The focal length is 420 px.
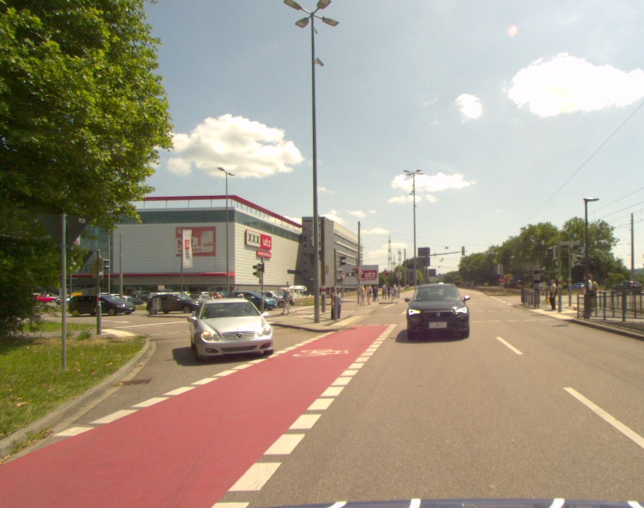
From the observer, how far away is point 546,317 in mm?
17257

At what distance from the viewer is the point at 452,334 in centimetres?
1347

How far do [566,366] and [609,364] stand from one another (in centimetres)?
82

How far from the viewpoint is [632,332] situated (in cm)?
1005

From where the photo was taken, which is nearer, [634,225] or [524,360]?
[524,360]

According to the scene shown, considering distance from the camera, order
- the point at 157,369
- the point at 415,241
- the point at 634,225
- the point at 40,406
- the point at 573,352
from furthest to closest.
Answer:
the point at 634,225 → the point at 415,241 → the point at 157,369 → the point at 573,352 → the point at 40,406

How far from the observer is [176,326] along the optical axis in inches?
981

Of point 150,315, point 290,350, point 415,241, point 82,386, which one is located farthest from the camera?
point 415,241

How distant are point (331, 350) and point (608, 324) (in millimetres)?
9169

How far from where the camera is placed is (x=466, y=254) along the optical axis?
5091 cm

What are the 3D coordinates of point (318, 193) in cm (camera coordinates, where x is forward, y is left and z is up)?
(1989, -9, 271)

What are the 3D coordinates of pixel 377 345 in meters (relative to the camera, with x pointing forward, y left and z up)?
(11.97, -1.69, -2.62)

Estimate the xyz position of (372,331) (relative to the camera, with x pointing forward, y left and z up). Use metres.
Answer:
(15.80, -2.04, -2.93)

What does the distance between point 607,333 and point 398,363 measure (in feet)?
22.6

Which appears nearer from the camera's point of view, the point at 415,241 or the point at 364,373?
the point at 364,373

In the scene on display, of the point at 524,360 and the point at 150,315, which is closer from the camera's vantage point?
the point at 524,360

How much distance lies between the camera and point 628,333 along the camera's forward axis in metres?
10.2

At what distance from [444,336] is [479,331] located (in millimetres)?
1793

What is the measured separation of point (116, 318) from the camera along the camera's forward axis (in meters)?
32.6

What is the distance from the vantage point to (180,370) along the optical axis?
10.2m

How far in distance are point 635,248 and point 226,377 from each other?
232 ft

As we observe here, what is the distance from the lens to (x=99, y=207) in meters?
13.6

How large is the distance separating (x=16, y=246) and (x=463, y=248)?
45.8 m
